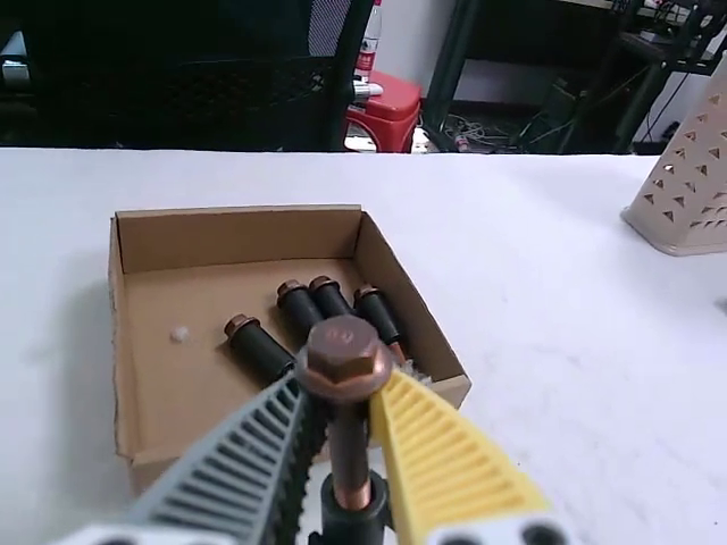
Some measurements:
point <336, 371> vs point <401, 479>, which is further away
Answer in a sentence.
That's point <336, 371>.
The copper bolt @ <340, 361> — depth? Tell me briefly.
Somewhere near 11.3 cm.
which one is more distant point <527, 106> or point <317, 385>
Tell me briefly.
Point <527, 106>, by depth.
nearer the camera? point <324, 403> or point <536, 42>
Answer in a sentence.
Point <324, 403> is closer.
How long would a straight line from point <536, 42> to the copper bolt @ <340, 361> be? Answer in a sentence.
It's about 226.7 cm.
